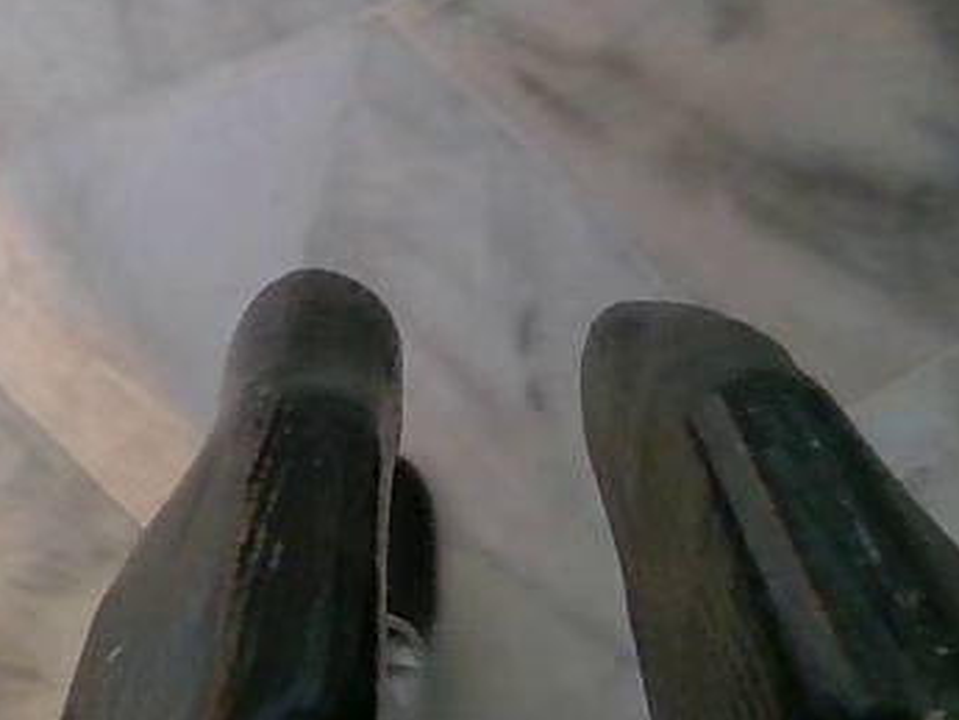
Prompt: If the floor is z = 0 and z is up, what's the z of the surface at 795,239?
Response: 0.000 metres

